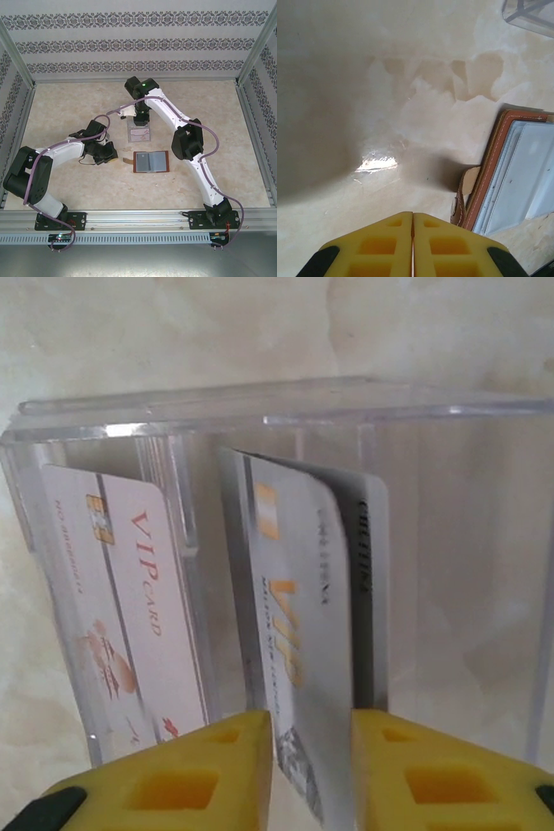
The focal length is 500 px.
Input: The credit cards at (305, 604) relative to the end effector axis, up/down, as seen from the wrist camera? Roughly is fine. Spell it out.
Output: Up two centimetres.
